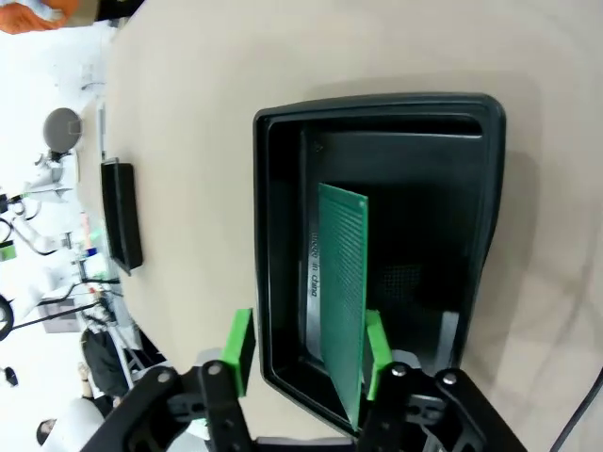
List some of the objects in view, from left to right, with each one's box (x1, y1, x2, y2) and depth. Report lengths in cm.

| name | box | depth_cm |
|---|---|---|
| round gray stool | [43, 108, 82, 154] | 145.0 |
| black plastic tray | [101, 158, 143, 275] | 45.1 |
| black plastic tray | [254, 94, 505, 435] | 14.9 |

